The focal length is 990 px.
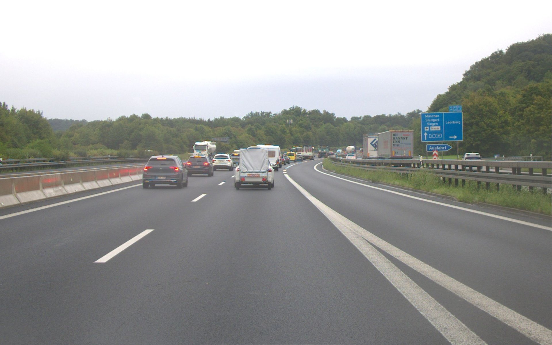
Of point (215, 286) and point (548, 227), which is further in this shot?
point (548, 227)

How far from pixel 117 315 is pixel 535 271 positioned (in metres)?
6.15

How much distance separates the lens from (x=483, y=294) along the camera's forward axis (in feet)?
35.7

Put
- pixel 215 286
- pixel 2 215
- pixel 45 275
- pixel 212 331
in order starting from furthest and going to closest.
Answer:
1. pixel 2 215
2. pixel 45 275
3. pixel 215 286
4. pixel 212 331

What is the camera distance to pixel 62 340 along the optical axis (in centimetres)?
809

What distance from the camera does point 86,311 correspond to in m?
9.55

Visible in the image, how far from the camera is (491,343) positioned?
8.05m

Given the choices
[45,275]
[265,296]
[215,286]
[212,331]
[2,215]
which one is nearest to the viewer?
[212,331]

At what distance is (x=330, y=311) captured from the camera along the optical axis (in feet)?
31.8

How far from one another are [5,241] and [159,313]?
26.3 feet

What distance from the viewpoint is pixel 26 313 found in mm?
9422

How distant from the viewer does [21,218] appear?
23.0m

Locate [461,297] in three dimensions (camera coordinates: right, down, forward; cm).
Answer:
(205, 140, 1079)

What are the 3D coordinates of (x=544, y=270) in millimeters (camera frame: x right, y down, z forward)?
(3619, 1351, 13187)

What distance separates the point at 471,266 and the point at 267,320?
17.9 ft

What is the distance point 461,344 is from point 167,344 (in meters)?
2.37

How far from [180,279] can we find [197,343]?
396 cm

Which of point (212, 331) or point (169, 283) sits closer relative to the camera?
point (212, 331)

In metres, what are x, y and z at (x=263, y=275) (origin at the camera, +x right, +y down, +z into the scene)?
(-0.14, 1.33, 12.32)

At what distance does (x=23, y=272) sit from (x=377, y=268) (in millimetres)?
4622

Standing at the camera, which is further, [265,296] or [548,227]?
[548,227]

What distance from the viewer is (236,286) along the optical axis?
457 inches

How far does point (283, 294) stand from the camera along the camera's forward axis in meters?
10.8
